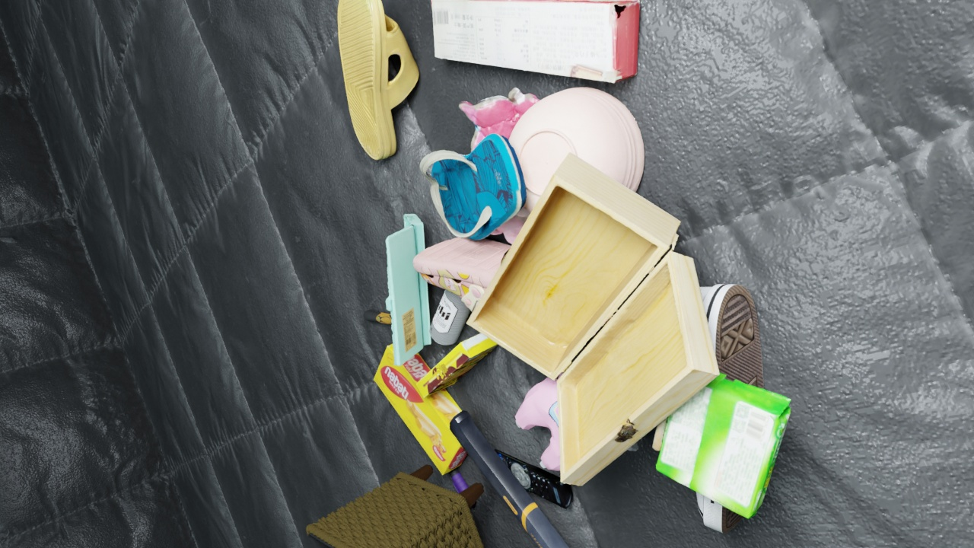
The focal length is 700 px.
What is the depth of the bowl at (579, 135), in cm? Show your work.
Edges: (516, 155), (641, 131)
Real size parallel to the image plane ~ 13.0 cm
Size in pixels = sqrt((641 - 516)**2 + (155 - 131)**2) = 127 px
Depth = focal length * real size / size in pixels = 700 * 13.0 / 127 = 71.7 cm
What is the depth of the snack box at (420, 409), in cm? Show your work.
Edges: (385, 349), (464, 460)
Real size parallel to the image plane ~ 21.3 cm
Size in pixels = sqrt((464 - 385)**2 + (460 - 349)**2) = 136 px
Depth = focal length * real size / size in pixels = 700 * 21.3 / 136 = 109.6 cm
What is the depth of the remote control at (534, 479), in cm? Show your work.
Edges: (497, 455), (572, 490)
Real size parallel to the image plane ~ 11.3 cm
Size in pixels = sqrt((572 - 497)**2 + (490 - 455)**2) = 83 px
Depth = focal length * real size / size in pixels = 700 * 11.3 / 83 = 95.3 cm
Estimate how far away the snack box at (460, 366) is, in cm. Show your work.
Edges: (421, 394), (486, 336)
Real size parallel to the image plane ~ 12.3 cm
Size in pixels = sqrt((486 - 421)**2 + (394 - 336)**2) = 87 px
Depth = focal length * real size / size in pixels = 700 * 12.3 / 87 = 99.0 cm
